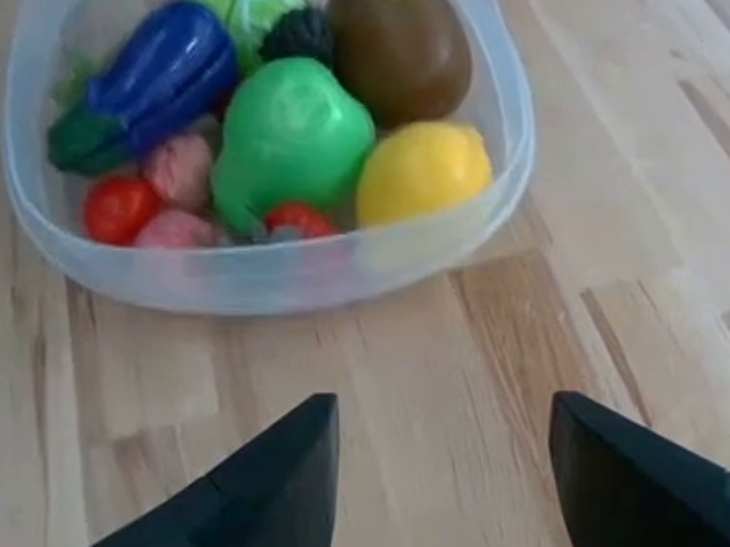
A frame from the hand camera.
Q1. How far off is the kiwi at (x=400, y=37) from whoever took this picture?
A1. I'd estimate 22.9 cm.

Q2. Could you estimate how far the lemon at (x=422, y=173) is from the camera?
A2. 20.6 cm or so.

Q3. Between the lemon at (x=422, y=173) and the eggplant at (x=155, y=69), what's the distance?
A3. Approximately 9.1 cm.

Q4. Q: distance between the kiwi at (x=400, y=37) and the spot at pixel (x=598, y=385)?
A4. roughly 13.7 cm

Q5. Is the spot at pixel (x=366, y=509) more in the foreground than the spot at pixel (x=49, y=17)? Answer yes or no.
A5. yes

